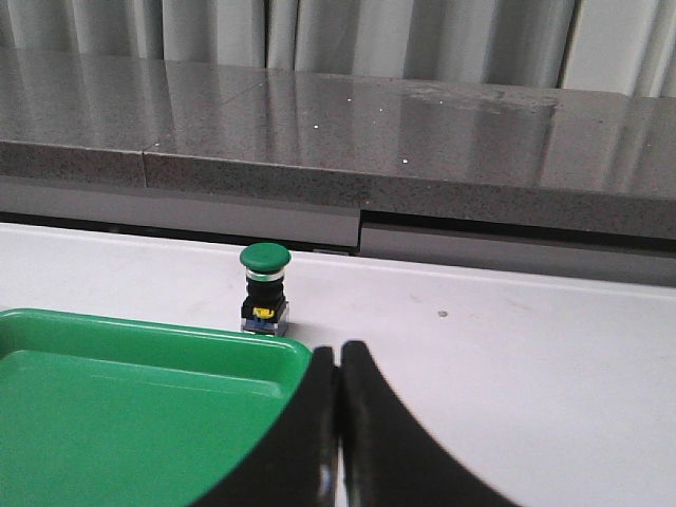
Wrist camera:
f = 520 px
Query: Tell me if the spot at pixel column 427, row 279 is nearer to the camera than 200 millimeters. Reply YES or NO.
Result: NO
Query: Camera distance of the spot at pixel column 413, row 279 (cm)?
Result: 51.9 centimeters
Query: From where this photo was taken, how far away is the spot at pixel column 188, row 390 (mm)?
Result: 364 millimeters
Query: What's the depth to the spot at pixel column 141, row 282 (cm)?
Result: 49.1 centimeters
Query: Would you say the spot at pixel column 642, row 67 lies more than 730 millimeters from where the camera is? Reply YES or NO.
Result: YES
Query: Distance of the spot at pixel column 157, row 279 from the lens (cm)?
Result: 49.8 centimeters
